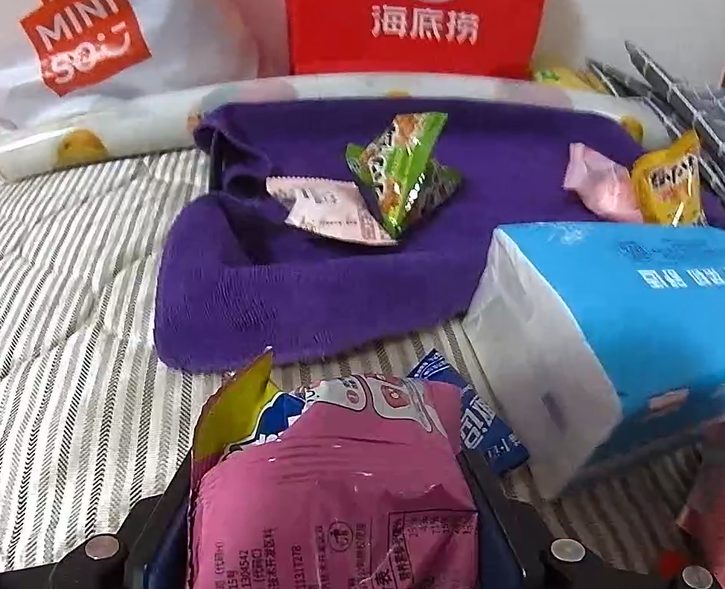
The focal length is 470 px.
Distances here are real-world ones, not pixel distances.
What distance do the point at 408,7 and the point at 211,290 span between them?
32.4cm

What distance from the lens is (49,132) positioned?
0.292m

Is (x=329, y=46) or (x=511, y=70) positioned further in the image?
(x=511, y=70)

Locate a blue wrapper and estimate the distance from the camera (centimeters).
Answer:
[487,421], 15.5 centimeters

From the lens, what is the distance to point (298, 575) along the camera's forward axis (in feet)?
0.229

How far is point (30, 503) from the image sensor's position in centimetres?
12.4

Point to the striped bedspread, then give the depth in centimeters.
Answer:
(22, 314), 19.7 centimeters

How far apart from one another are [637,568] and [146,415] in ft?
0.613

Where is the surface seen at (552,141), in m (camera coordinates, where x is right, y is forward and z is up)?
(0.164, 0.368, 0.134)

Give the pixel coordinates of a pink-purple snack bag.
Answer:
(327, 550)

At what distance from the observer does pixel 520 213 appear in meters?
0.277

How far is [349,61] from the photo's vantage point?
37.7cm

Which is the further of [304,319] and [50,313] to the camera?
[50,313]

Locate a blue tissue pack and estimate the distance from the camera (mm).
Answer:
(654, 329), 125 mm

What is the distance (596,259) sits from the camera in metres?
0.148

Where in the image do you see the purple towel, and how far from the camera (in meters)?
[296, 276], 0.167 meters

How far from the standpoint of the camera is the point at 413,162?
23.2 cm

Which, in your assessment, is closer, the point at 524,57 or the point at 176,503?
the point at 176,503

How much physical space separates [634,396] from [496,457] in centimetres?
5.6

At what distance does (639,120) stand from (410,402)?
0.448m

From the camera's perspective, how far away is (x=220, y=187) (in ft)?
0.770

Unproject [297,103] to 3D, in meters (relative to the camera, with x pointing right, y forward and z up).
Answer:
(-0.046, 0.323, 0.141)
